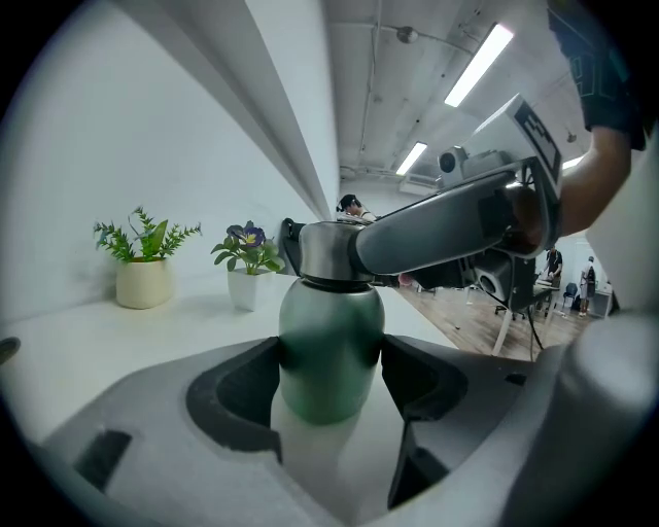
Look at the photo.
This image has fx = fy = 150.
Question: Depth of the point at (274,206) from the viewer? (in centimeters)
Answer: 91.1

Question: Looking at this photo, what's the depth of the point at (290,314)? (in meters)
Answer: 0.079

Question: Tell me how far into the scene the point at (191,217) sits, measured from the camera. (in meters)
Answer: 0.356

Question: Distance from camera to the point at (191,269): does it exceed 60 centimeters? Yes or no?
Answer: no

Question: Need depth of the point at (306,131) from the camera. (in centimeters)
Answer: 75.9

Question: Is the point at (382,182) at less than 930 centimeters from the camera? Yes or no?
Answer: yes

